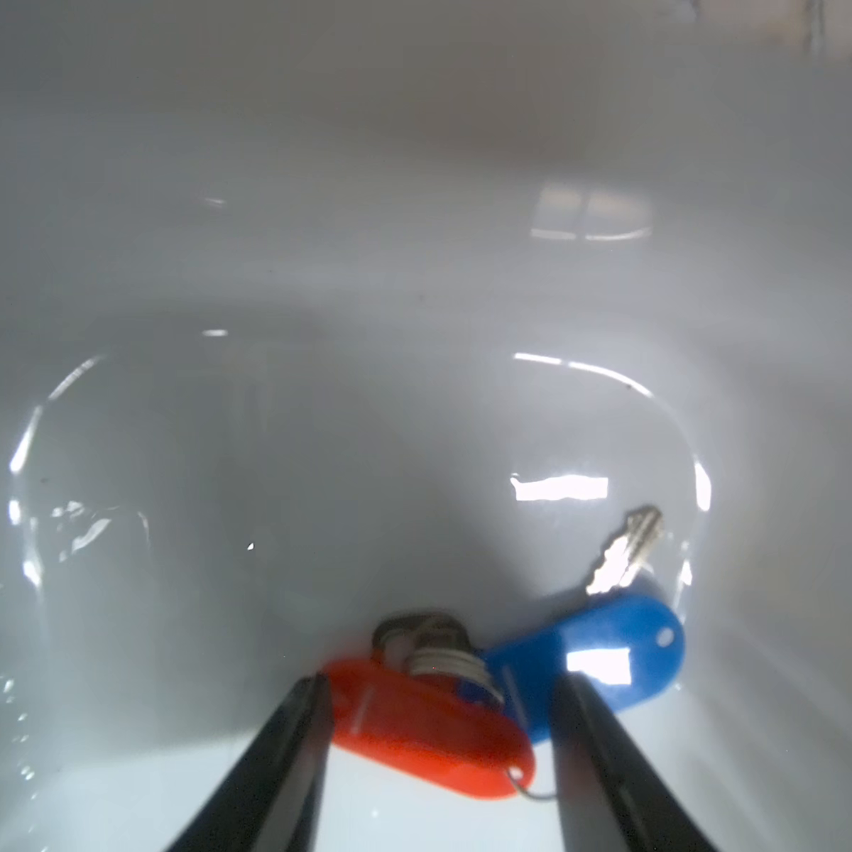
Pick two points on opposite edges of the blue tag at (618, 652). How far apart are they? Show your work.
Real size ≈ 4.0 cm
Edges: (505, 700), (682, 626)
Apparent size = √((682 - 505)² + (700 - 626)²) = 192 px
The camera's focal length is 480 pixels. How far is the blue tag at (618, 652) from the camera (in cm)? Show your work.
Depth = focal length × real size / apparent size = 480 × 4.0 / 192 = 10.0 cm
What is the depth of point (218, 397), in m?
0.079
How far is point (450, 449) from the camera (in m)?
0.086
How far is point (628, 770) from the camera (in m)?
0.067
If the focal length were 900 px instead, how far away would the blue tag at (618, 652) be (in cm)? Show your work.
Depth = focal length × real size / apparent size = 900 × 4.0 / 192 = 18.8 cm
